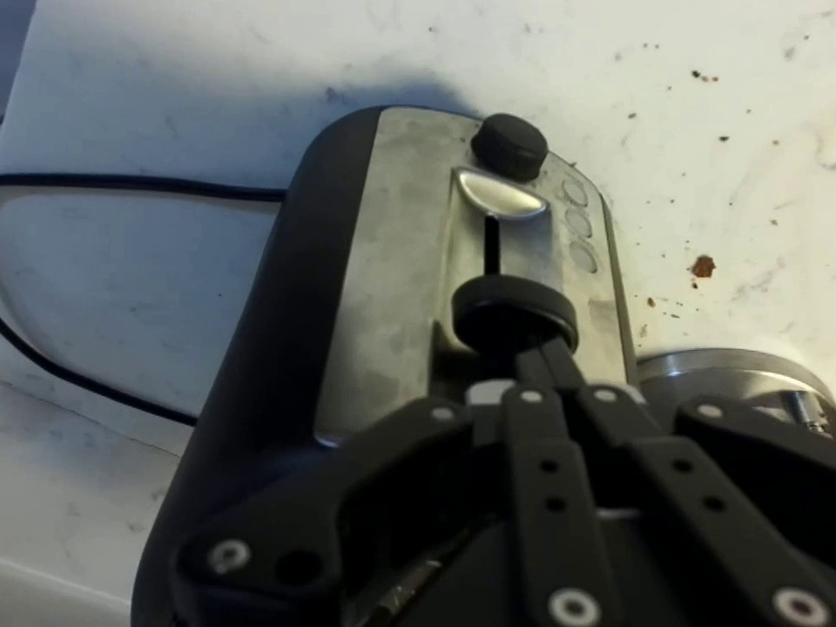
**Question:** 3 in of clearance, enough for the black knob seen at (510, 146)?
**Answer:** yes

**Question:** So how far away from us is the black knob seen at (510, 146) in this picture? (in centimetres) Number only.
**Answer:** 23.4

